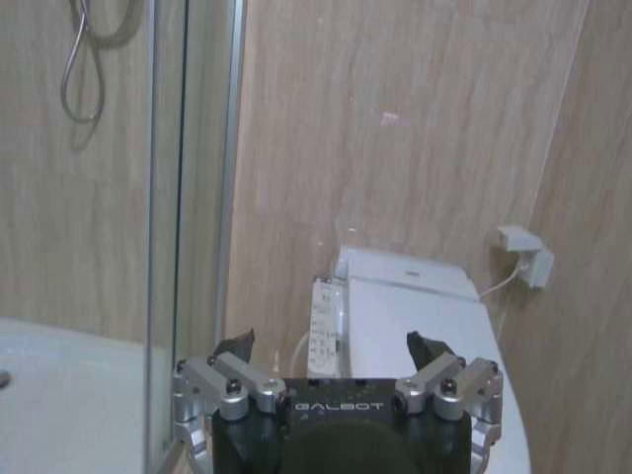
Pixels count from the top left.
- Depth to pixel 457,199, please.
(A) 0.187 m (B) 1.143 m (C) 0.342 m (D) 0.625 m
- B
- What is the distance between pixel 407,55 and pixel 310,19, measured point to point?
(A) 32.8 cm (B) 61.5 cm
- A
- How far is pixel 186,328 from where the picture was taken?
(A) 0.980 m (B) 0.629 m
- A
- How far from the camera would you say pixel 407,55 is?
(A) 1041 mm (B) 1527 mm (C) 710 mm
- A
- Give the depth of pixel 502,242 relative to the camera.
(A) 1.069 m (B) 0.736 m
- A
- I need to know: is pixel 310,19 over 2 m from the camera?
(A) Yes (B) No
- B
